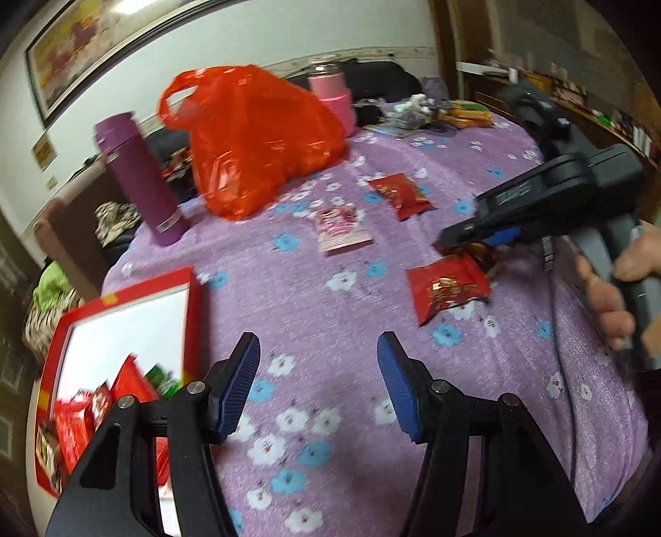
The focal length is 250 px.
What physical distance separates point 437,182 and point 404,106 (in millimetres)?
354

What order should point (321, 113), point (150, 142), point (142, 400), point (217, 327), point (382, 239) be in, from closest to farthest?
point (142, 400), point (217, 327), point (382, 239), point (321, 113), point (150, 142)

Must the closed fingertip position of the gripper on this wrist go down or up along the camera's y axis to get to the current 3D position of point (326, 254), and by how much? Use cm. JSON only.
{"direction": "up", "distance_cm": 5.2}

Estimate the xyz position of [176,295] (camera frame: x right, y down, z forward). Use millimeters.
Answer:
(-160, 28, 256)

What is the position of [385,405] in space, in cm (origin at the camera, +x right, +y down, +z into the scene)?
(4.4, 9.0, 14.9)

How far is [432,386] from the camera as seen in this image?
0.07 metres

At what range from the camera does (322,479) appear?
12.0 centimetres

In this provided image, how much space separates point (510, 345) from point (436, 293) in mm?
77

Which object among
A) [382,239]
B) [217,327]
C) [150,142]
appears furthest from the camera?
[150,142]

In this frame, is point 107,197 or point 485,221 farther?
point 107,197

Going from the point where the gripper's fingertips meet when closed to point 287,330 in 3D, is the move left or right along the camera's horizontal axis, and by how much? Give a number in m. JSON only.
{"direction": "left", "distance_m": 0.025}

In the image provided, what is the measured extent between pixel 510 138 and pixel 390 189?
1.234ft

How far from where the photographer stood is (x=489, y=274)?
0.649 ft

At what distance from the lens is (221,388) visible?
0.07 meters

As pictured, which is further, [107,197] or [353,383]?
[107,197]

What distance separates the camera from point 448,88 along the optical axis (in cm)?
117.9

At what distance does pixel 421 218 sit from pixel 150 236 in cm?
41.6

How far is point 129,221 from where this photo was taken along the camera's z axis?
3.393ft

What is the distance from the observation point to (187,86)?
9.82 inches

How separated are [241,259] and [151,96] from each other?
5.908 ft

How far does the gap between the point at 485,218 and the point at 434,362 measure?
0.11m

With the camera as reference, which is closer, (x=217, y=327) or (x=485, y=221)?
(x=485, y=221)

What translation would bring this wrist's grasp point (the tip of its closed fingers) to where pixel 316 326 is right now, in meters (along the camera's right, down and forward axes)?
(-0.001, 0.010, 0.075)

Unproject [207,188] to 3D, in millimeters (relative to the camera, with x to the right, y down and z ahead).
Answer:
(-170, -126, 351)

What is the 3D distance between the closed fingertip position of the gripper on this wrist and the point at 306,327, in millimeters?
78

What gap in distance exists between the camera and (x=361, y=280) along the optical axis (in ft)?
0.75

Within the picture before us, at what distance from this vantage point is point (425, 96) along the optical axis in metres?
0.40
